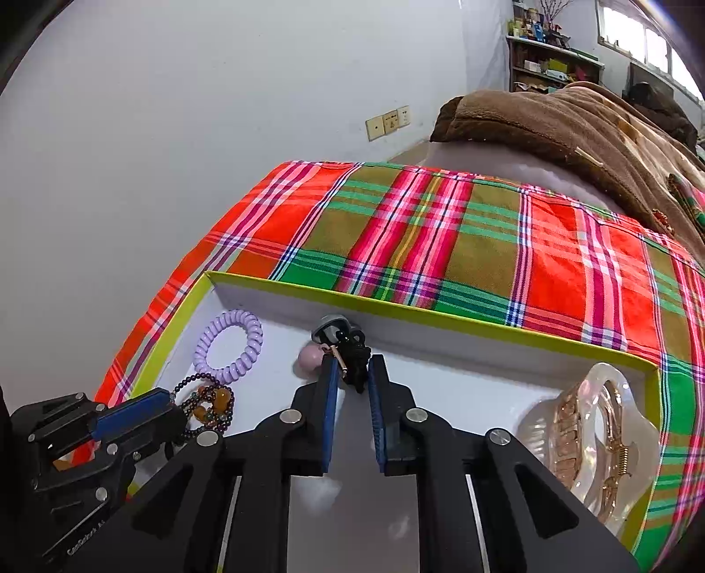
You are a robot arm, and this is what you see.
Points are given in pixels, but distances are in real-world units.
<question>Tell me how far it is between the spot at [355, 107] and the spot at [353, 407].</question>
<answer>38.6 inches.</answer>
<question>what depth is the spot at [355, 107] at</question>
<answer>31.2 inches.</answer>
<question>I'm trying to tell which is farther from the camera, the spot at [244, 351] or the spot at [178, 97].</question>
<answer>The spot at [178, 97].</answer>
<question>Let me know the depth of the spot at [272, 310].</question>
<answer>6.3 inches.</answer>
<question>Let me know whether the spot at [466, 385] is farther from the camera than 3 inches. (yes/no)</question>
<answer>Yes.</answer>
<question>Determine whether the spot at [353, 407] is positioned at a distance of less than 2 inches from the camera. (yes/no)</question>
<answer>No.</answer>
<question>What is the true 3D distance from the spot at [142, 157] to the spot at [244, 351]?</question>
<answer>26.5 inches.</answer>
<question>Estimate the true distance between the spot at [178, 97] and the spot at [272, 310].</question>
<answer>27.1 inches.</answer>
